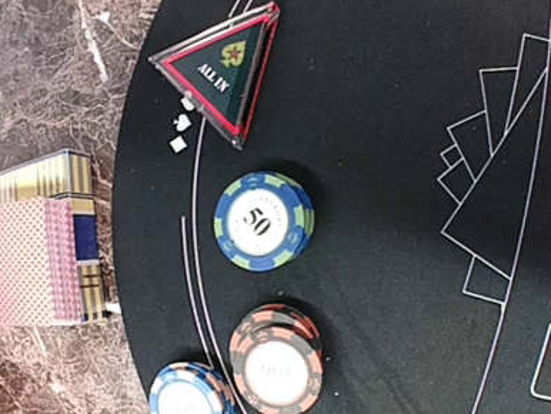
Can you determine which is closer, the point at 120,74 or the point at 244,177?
the point at 244,177

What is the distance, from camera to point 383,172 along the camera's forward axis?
198 millimetres

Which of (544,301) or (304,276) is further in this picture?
(304,276)

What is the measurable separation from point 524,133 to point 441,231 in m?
0.053

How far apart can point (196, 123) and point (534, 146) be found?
0.152 m

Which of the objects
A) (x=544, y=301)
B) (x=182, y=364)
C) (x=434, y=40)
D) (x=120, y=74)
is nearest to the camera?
(x=544, y=301)

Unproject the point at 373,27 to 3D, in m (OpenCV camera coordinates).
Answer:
(0.042, -0.079, 0.202)

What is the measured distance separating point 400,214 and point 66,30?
0.742 ft

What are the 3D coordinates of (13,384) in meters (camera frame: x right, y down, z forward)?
(-0.172, 0.115, 0.275)

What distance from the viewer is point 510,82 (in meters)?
0.180

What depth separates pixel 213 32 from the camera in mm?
222

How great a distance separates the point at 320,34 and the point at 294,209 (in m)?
0.080

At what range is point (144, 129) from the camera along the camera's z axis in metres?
0.241

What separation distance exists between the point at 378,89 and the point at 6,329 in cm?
26.4

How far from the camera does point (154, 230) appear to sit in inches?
9.27

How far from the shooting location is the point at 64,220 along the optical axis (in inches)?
9.05

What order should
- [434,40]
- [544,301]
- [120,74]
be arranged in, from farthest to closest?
1. [120,74]
2. [434,40]
3. [544,301]

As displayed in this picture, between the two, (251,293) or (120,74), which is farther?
(120,74)

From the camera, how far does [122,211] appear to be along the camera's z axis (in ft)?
0.798

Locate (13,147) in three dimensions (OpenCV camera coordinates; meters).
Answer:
(-0.168, -0.038, 0.282)

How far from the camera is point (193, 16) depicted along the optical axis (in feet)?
0.770

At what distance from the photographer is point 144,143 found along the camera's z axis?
0.240 meters

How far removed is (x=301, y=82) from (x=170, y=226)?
0.092 m
